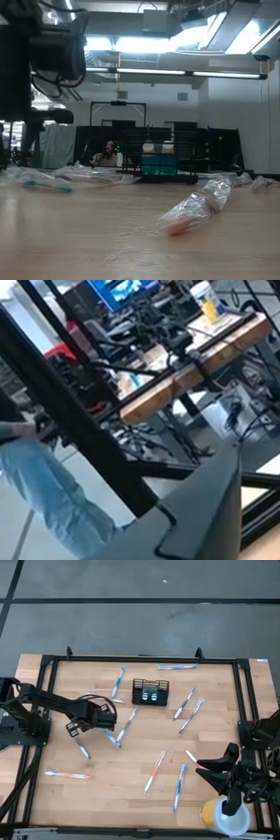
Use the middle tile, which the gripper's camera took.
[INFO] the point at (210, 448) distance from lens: 2.89m.
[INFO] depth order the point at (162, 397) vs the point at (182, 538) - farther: The point at (162, 397).
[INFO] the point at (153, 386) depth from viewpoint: 2.05m.
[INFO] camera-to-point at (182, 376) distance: 1.94m.
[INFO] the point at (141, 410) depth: 1.97m.
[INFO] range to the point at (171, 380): 1.97m.
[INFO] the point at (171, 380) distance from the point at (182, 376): 0.06m.
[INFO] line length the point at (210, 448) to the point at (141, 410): 1.04m.
